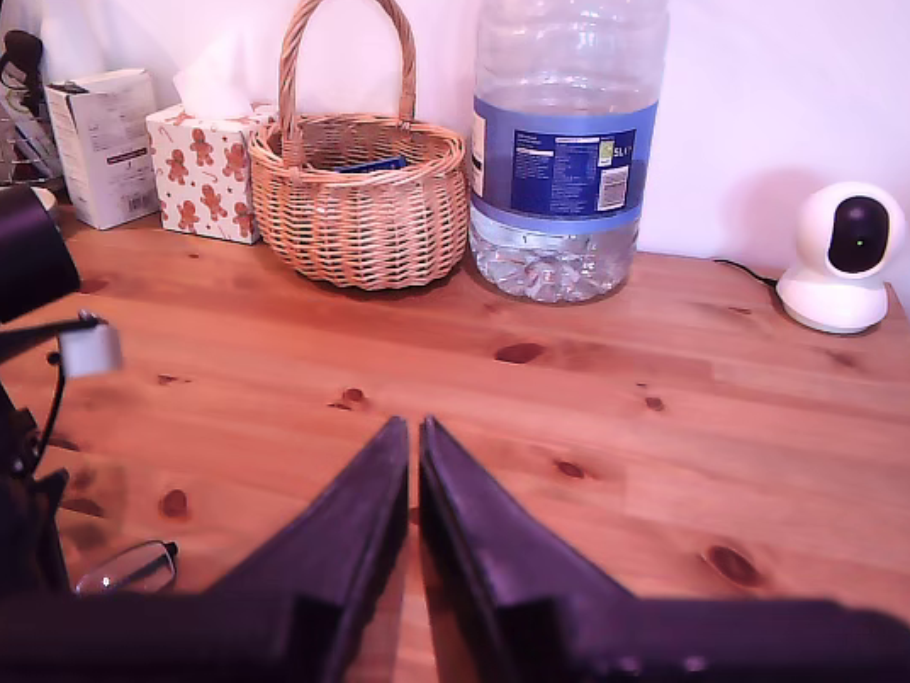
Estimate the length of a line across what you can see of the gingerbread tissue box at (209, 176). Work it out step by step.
True size ~ 12.6 cm
Endpoints: (208, 236), (210, 119)
Size in the image = sqrt((210 - 208)**2 + (236 - 119)**2) = 117 px
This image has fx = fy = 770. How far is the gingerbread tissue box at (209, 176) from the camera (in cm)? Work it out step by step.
Distance from the camera = focal length * true size / size in the image = 770 * 12.6 / 117 = 82.9 cm
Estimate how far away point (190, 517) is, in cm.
46.9
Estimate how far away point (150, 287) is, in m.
0.724
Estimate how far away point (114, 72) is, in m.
0.822
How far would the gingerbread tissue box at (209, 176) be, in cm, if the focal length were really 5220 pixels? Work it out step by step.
Distance from the camera = focal length * true size / size in the image = 5220 * 12.6 / 117 = 562.2 cm
